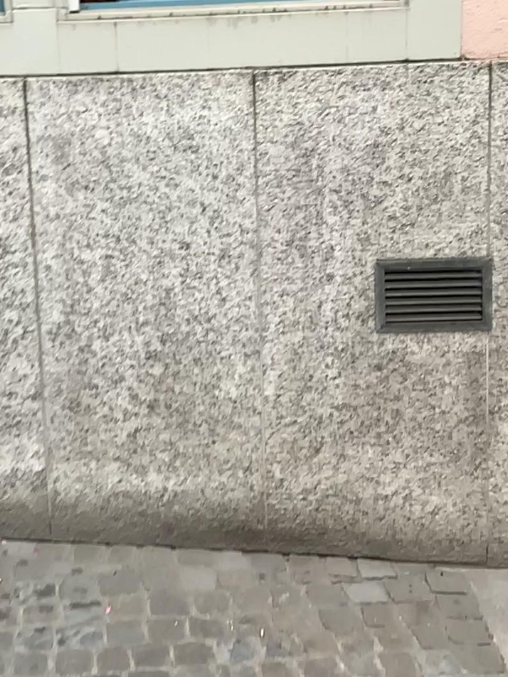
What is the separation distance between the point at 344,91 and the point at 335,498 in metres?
1.15

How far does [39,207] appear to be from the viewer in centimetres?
281

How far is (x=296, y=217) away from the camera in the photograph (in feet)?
9.25

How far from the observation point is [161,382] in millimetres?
2941

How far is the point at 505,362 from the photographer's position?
292cm

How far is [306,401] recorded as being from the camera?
296 cm

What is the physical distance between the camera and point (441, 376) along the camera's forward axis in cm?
293

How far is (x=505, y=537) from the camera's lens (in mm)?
3054

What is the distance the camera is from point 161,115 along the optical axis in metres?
2.75

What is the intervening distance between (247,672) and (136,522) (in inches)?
27.6

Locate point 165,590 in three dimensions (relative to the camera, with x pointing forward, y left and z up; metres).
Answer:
(2.81, 0.24, -0.66)

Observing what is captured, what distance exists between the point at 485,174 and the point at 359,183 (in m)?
0.34

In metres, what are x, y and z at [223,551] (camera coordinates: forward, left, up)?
(3.06, 0.09, -0.61)

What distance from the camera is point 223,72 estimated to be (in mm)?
2728

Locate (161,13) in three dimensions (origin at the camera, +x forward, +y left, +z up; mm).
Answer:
(2708, 249, 874)
